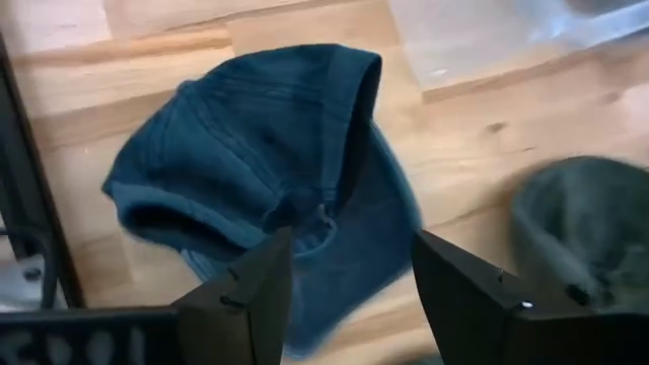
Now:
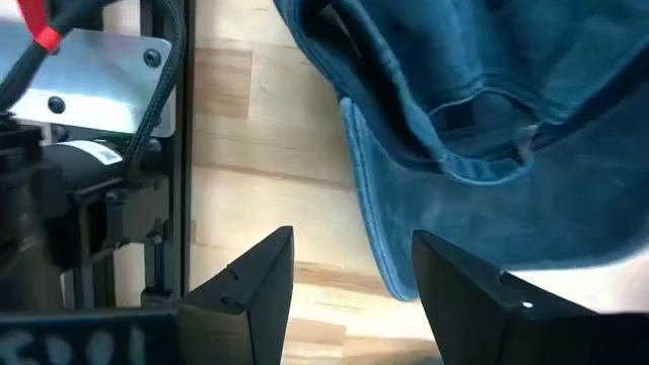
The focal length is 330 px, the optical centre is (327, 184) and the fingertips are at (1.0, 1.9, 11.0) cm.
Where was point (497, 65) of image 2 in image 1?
[287, 170]
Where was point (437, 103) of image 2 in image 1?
[261, 213]
